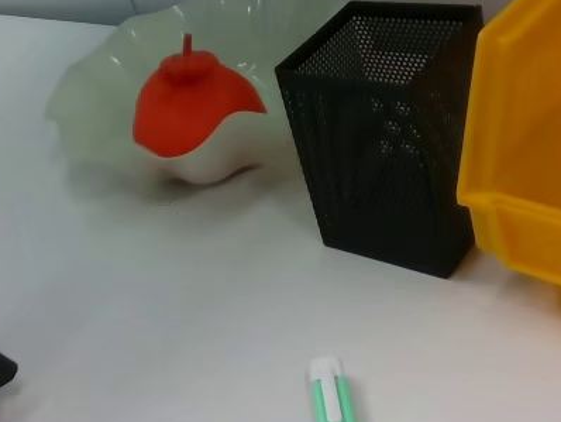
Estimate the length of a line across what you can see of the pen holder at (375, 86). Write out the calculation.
Actual span ≈ 12.8 cm
Opposite edges: (370, 257), (380, 3)
Span in pixels = √((380 - 370)² + (257 - 3)²) = 254 px
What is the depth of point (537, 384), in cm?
34.4
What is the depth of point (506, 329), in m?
0.371
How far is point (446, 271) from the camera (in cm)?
40.4
